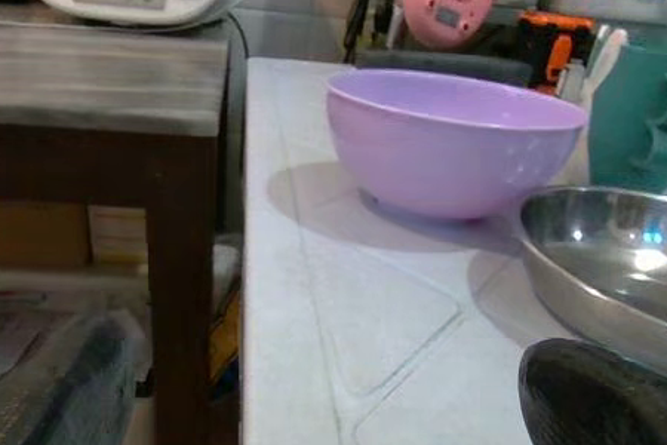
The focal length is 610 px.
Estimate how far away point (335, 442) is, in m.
0.18
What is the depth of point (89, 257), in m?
1.07
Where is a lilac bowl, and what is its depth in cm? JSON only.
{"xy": [452, 137], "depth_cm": 27.5}
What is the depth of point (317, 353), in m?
0.22
